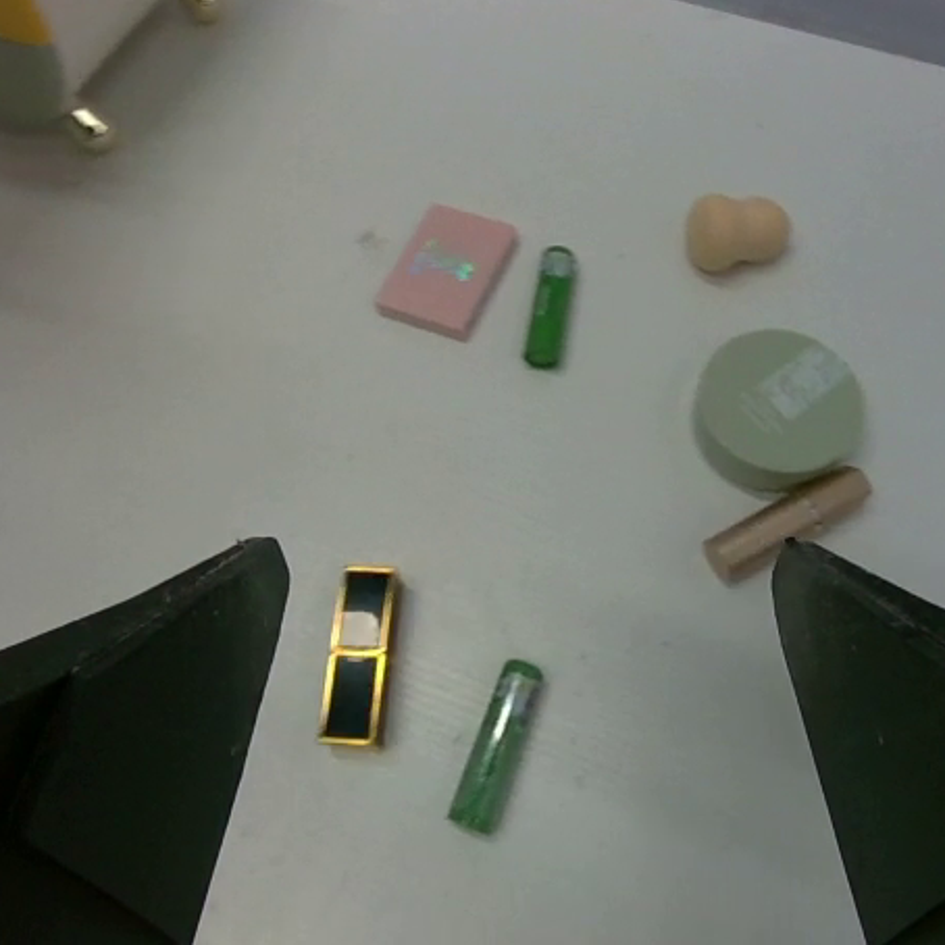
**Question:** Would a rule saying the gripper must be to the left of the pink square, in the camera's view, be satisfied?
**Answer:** no

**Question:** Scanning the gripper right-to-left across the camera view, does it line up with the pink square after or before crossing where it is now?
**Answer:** after

